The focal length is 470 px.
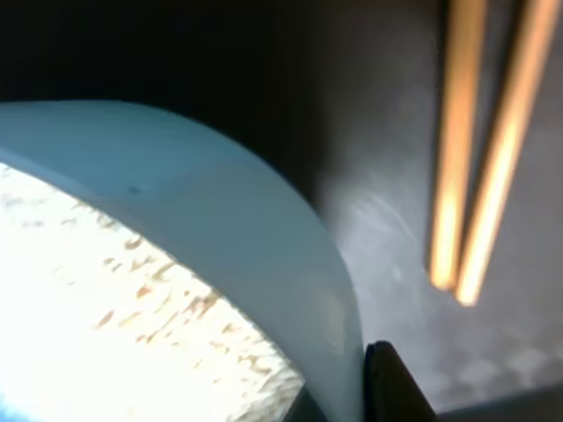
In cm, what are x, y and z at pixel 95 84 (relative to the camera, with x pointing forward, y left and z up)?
(11.6, 4.3, 3.0)

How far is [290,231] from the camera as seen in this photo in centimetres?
8.5

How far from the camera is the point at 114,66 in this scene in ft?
0.374

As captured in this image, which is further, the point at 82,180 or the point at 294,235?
the point at 294,235

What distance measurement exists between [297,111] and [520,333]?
10.8cm

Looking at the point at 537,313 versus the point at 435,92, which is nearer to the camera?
the point at 435,92

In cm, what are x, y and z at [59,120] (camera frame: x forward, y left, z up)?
(8.1, 3.5, 1.5)

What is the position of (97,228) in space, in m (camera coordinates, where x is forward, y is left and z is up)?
(0.112, 0.040, -0.004)

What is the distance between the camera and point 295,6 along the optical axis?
106mm

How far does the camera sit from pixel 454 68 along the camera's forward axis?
0.358 feet

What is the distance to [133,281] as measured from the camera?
117 mm

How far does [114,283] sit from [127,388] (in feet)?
0.100

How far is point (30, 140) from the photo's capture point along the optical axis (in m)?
0.069

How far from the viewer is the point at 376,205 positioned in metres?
0.129

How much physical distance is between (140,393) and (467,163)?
0.105 m

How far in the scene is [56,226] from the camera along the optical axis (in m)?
0.113

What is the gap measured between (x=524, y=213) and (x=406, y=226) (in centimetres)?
3.6

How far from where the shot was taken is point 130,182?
6.8 centimetres

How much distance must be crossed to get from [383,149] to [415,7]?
0.117 feet

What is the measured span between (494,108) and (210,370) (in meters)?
0.099

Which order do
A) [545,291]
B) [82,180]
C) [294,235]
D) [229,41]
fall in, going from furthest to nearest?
[545,291]
[229,41]
[294,235]
[82,180]

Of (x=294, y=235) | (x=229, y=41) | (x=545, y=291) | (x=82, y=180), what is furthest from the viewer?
(x=545, y=291)

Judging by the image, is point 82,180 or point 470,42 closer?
point 82,180
